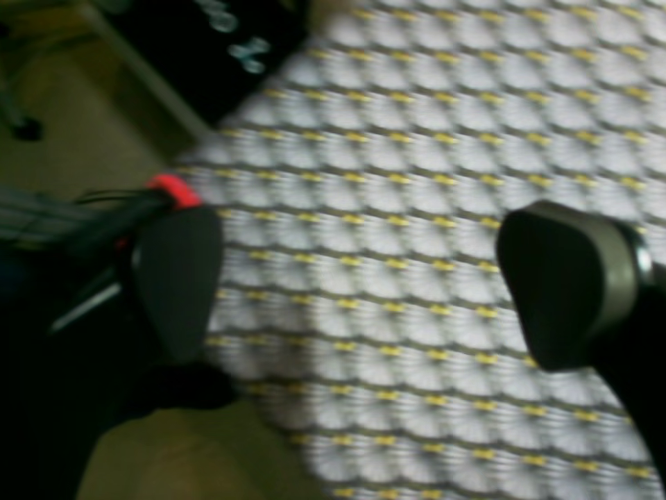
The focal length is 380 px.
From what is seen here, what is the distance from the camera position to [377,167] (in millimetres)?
245

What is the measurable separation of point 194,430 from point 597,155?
1.14 metres

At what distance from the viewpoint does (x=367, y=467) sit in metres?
0.23

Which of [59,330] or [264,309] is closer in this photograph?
[59,330]

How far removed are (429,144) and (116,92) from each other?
4.256ft

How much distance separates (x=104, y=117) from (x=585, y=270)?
56.67 inches

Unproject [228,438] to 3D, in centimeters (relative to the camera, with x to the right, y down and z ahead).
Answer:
(-27.7, 50.8, 103.9)

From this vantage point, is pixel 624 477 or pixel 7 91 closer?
pixel 624 477

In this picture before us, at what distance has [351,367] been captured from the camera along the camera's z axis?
23.4cm

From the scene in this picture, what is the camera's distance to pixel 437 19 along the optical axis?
0.25 metres

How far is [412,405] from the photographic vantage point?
0.23 meters

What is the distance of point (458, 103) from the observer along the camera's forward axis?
23.9 centimetres

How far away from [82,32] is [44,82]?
200mm

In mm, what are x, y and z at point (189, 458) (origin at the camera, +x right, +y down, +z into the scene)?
(-385, 564, 1051)

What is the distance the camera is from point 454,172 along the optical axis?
9.26 inches

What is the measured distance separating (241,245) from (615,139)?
247 millimetres

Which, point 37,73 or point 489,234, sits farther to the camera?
point 37,73

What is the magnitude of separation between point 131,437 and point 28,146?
93.9 cm

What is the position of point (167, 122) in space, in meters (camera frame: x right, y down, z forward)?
(-0.490, -0.382, 1.184)

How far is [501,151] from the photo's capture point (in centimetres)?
23.0

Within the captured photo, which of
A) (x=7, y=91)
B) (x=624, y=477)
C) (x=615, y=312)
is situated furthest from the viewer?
(x=7, y=91)

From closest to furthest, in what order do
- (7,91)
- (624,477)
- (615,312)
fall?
(615,312), (624,477), (7,91)

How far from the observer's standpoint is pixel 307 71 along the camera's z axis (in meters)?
0.26
